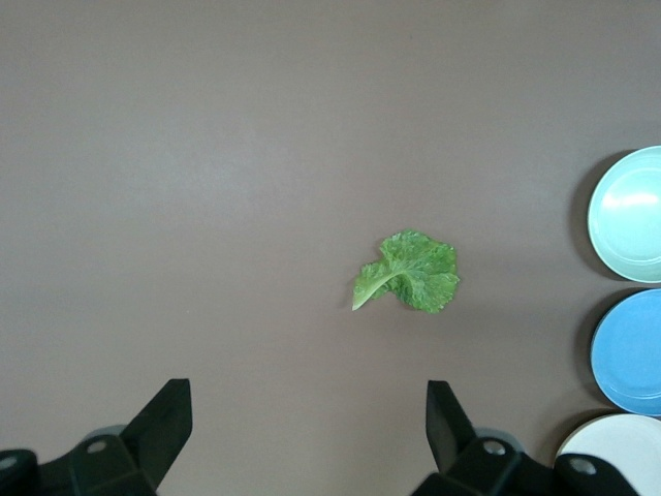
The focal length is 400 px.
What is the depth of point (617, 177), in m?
0.583
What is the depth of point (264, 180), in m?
0.609
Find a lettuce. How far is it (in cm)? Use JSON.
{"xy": [416, 269], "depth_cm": 60.4}
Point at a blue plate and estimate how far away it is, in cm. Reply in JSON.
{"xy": [625, 357], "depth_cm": 61.8}
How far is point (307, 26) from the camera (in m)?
0.586
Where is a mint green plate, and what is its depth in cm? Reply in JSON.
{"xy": [625, 202], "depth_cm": 58.8}
